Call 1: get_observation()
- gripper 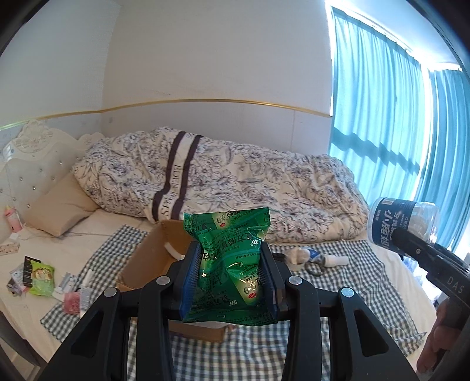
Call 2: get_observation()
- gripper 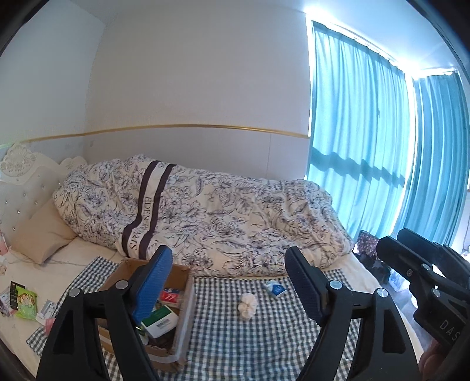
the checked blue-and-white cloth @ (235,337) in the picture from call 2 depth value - 39.7 cm
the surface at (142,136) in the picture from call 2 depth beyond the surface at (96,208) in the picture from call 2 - 56.2 cm
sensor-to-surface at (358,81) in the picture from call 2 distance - 111.2 cm
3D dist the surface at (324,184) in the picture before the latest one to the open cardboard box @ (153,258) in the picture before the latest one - 78.7 cm
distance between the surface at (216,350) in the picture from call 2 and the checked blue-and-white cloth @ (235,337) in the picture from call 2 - 7.0 cm
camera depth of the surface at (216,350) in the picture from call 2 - 35.2 cm
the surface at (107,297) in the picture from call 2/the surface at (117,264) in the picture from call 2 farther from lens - the surface at (117,264) in the picture from call 2
